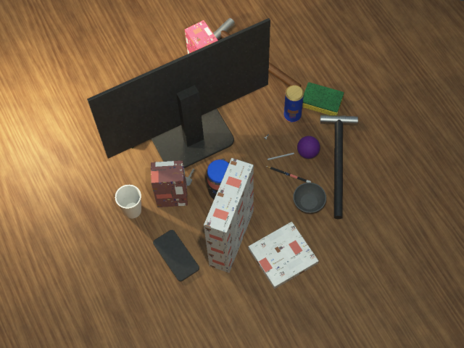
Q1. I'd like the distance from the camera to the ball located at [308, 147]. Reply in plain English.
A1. The ball located at [308, 147] sits about 8 ft away.

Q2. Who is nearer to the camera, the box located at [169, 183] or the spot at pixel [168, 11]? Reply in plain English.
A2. The box located at [169, 183] is nearer the lens.

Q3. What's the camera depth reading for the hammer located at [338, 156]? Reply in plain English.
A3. Roughly 8 ft from the viewpoint.

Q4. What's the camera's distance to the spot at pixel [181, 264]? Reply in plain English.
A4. The depth is 8 ft.

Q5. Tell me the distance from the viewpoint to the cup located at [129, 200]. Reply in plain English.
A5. Depth: 8 ft.

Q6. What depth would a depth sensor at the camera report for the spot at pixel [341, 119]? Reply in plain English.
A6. Its depth is about 8 ft.

